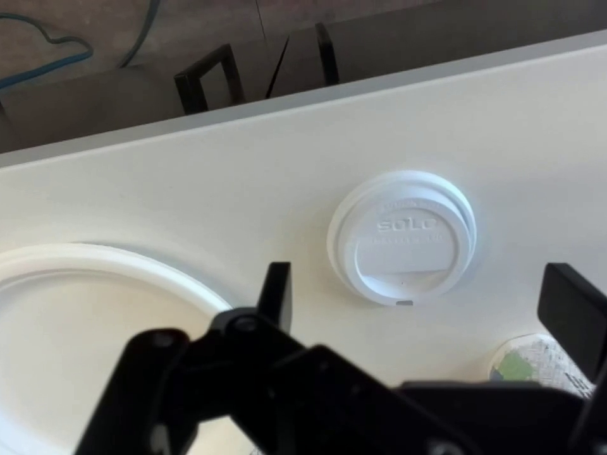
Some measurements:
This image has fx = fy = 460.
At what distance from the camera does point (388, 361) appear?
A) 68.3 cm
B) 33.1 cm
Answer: B
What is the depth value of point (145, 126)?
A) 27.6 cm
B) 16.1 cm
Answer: A
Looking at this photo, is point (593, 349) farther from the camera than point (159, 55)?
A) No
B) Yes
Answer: A
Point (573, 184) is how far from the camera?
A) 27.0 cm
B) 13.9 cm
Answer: A
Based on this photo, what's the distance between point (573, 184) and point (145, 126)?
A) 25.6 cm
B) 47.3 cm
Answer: A
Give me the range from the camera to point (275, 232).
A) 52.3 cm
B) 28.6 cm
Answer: B
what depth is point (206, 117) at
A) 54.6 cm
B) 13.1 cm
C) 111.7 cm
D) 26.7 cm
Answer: D
